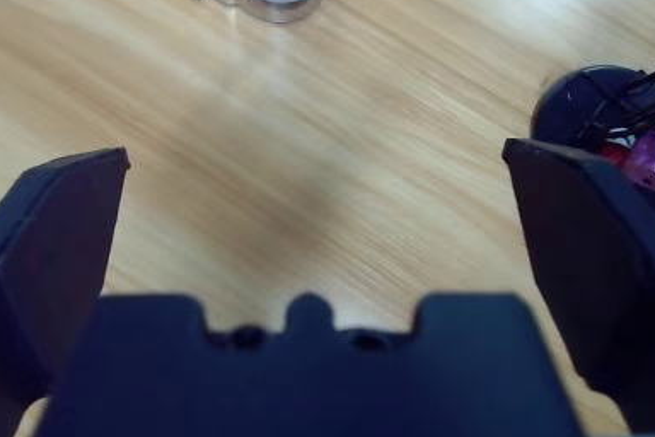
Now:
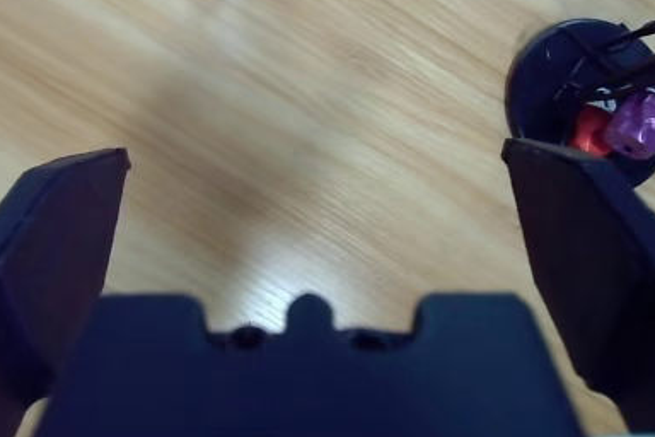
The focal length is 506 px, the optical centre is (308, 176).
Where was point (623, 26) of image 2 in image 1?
[642, 72]
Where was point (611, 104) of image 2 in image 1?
[630, 140]
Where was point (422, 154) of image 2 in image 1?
[451, 187]
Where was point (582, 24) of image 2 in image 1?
[602, 70]
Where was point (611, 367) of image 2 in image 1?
on the gripper
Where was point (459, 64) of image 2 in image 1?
[486, 105]
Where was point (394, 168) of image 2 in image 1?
[426, 198]
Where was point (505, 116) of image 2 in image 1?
hidden
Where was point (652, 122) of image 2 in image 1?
out of view
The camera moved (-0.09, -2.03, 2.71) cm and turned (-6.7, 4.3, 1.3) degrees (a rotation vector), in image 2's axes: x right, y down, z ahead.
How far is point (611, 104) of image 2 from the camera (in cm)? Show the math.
In image 1: (630, 140)
Lens distortion: small
With the camera's turn undone = (630, 140) rotated by (6.7, -4.3, -1.3) degrees = (582, 76)
Parallax in x = 582 - 611 = -29 px
Pixels from centre = 582 - 308 = 274 px
Depth = (focal length * move right - pixels from centre * move ahead) / parallax = (506 * (-0.09) - 274 * 2.71) / (-29) = (-45.54 - 742.54) / (-29) = -788.08 / (-29) = 27.2 cm
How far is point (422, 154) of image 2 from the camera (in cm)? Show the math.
In image 1: (451, 187)
Lens distortion: small
With the camera's turn undone = (451, 187) rotated by (6.7, -4.3, -1.3) degrees = (411, 125)
Parallax in y = 125 - 154 = -29 px
Pixels from centre = 125 - 176 = -51 px
Depth = (focal length * move down - pixels from centre * move ahead) / parallax = (506 * (-2.03) - (-51) * 2.71) / (-29) = (-1027.18 - (-138.21)) / (-29) = -888.97 / (-29) = 30.7 cm
